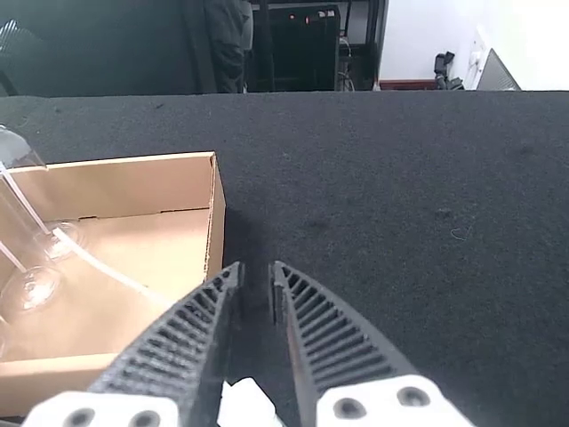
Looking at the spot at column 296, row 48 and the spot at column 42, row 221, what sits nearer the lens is the spot at column 42, row 221.
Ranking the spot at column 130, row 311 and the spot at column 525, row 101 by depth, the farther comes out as the spot at column 525, row 101.
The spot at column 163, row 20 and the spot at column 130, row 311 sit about 48.0 centimetres from each other.
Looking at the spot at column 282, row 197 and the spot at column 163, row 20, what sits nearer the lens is the spot at column 282, row 197.
